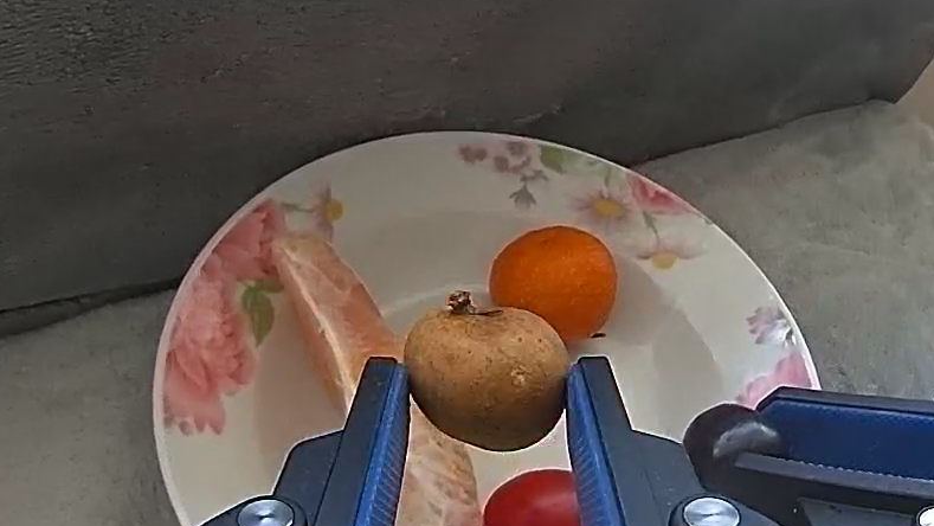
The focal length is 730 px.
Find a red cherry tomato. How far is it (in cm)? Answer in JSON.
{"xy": [532, 519], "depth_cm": 15.2}
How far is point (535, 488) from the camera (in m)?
0.158
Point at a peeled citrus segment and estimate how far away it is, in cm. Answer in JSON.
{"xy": [439, 513], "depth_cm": 14.7}
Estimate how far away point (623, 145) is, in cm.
28.4
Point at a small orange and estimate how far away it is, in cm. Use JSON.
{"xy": [558, 273], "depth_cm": 20.1}
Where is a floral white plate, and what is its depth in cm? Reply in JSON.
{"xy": [419, 209], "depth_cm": 22.9}
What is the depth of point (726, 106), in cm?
29.9
